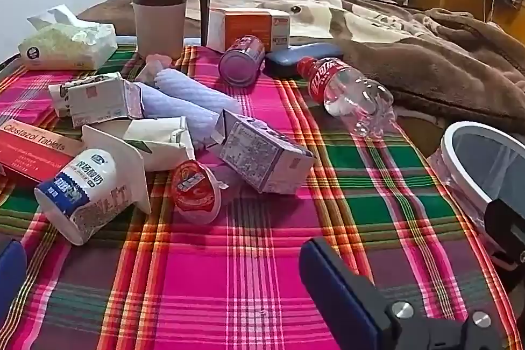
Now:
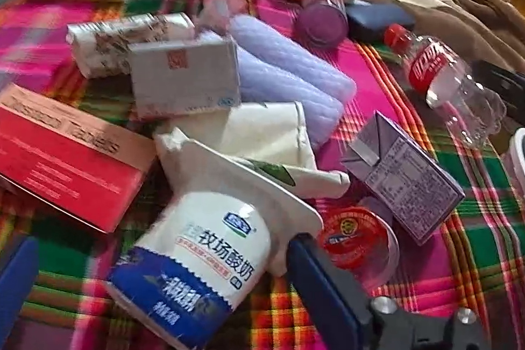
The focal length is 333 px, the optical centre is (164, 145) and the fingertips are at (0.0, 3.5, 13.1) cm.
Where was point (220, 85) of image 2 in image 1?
[114, 103]
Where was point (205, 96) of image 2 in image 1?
[107, 111]
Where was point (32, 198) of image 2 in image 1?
[13, 173]
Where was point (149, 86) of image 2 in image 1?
[78, 108]
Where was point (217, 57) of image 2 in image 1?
[113, 88]
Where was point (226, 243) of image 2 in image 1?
[89, 166]
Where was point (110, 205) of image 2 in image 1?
[53, 173]
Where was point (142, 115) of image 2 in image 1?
[76, 126]
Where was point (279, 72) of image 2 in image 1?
[177, 101]
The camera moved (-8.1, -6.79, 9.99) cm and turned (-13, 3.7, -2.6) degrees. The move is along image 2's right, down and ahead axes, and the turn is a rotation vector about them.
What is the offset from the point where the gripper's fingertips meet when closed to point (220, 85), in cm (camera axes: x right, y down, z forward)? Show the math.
Match in image 1: (114, 103)
Lens distortion: small
Without the rotation = (114, 103) rotated by (13, -3.7, 2.6) degrees = (92, 19)
Parallax in x = 92 − 220 = -128 px
Pixels from centre = 92 − 164 = -72 px
Depth = (focal length × move right − pixels from centre × move ahead) ÷ parallax = (333 × (-8.1) − (-72) × 9.99) ÷ (-128) = (-2697.3 − (-719.28)) ÷ (-128) = -1978.02 ÷ (-128) = 15.5 cm
Right of the camera = (x − centre x) × depth ÷ focal length = (220 − 164) × 15.5 ÷ 333 = 2.6 cm
Down from the camera = (y − centre y) × depth ÷ focal length = (85 − 145) × 15.5 ÷ 333 = -2.8 cm
From the fingertips = (right, down, depth) − fingertips = (2.6, -2.8, 15.5) − (0.0, 3.5, 13.1) = (2.6, -6.3, 2.4) cm
Between the fingers? no
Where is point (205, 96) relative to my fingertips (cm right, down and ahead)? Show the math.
Match in image 1: (107, 111)
Lens distortion: small
Without the rotation = (107, 111) rotated by (13, -3.7, 2.6) degrees = (84, 27)
Parallax in x = 84 − 205 = -121 px
Pixels from centre = 84 − 164 = -80 px
Depth = (focal length × move right − pixels from centre × move ahead) ÷ parallax = (333 × (-8.1) − (-80) × 9.99) ÷ (-121) = (-2697.3 − (-799.2)) ÷ (-121) = -1898.1 ÷ (-121) = 15.7 cm
Right of the camera = (x − centre x) × depth ÷ focal length = (205 − 164) × 15.7 ÷ 333 = 1.9 cm
Down from the camera = (y − centre y) × depth ÷ focal length = (96 − 145) × 15.7 ÷ 333 = -2.3 cm
From the fingertips = (right, down, depth) − fingertips = (1.9, -2.3, 15.7) − (0.0, 3.5, 13.1) = (1.9, -5.8, 2.6) cm
Between the fingers? no
